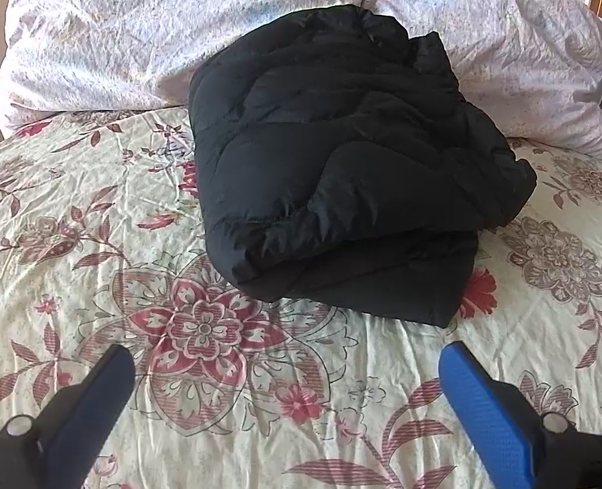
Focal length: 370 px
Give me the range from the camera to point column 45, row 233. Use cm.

31.4 centimeters

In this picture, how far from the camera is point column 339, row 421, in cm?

21.8 centimeters

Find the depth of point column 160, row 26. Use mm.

444 millimeters

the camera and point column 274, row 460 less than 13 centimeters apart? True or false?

false

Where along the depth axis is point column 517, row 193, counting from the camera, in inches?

11.8 inches

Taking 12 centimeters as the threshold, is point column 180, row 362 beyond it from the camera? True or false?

true

